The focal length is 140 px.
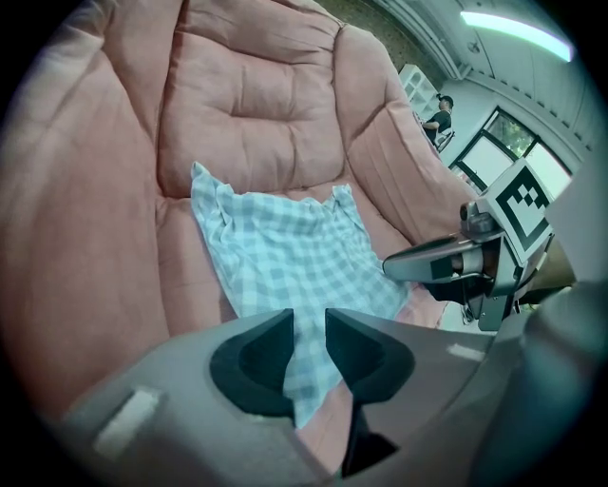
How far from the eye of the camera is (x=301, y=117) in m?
0.251

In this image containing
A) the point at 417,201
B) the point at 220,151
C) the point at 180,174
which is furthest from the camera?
the point at 417,201

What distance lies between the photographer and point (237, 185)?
0.696ft

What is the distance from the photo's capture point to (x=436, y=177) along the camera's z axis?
203 millimetres

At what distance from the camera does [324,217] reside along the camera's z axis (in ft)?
0.730

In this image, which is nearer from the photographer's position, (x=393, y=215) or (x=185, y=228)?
(x=185, y=228)

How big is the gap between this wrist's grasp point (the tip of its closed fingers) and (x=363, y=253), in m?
0.136

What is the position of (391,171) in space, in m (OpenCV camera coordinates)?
(0.171, -0.135, 0.253)

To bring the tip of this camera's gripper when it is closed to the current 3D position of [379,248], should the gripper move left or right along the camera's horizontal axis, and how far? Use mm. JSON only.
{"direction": "right", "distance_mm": 123}

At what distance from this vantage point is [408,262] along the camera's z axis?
0.143 meters

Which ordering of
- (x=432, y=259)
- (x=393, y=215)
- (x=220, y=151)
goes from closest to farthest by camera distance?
(x=432, y=259) < (x=220, y=151) < (x=393, y=215)

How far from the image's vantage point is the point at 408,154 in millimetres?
227

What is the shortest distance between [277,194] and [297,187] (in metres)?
0.050

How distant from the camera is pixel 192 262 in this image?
114 mm

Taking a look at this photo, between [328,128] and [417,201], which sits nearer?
[417,201]

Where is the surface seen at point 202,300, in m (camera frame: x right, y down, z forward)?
(-0.090, 0.053, 0.102)

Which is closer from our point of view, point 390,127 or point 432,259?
point 432,259

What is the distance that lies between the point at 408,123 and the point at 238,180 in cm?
38.0

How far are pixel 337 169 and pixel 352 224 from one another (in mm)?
152

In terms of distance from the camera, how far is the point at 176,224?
12.4cm

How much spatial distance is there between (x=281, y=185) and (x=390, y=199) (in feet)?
0.736

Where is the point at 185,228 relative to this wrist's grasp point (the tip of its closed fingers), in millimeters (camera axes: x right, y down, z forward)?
(-140, -63, 19)

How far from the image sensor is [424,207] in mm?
222

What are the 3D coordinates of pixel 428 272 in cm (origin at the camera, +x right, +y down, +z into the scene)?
(12.6, 3.6, 12.2)

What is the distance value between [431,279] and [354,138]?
33.6 cm

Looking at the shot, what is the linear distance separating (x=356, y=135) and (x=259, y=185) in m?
0.260
